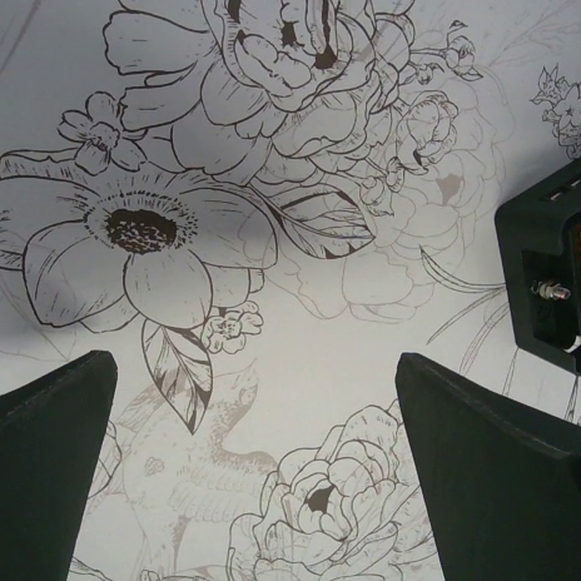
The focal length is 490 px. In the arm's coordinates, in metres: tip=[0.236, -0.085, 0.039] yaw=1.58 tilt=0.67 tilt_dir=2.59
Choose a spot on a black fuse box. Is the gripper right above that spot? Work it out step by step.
Black fuse box: pixel (579, 234)
Going straight down, the gripper lands at: (203, 322)
Error right in the picture ≈ 0.158 m
Error up in the picture ≈ 0.027 m
Picture right, in the arm's axes = (cos(yaw), sin(yaw)) = (cos(1.58), sin(1.58)) = (-0.009, 1.000)
Picture up, in the arm's axes = (-sin(yaw), cos(yaw)) = (-1.000, -0.009)
Move = error right * picture right + error up * picture up = 0.158 * (-0.009, 1.000) + 0.027 * (-1.000, -0.009) = (-0.028, 0.158) m
Goal = tip + move = (0.236, -0.085) + (-0.028, 0.158) = (0.208, 0.073) m
Length of the move = sqrt((-0.028)^2 + 0.158^2) = 0.160 m
Lined up (within 0.02 m)? 0.160 >= 0.02, so no
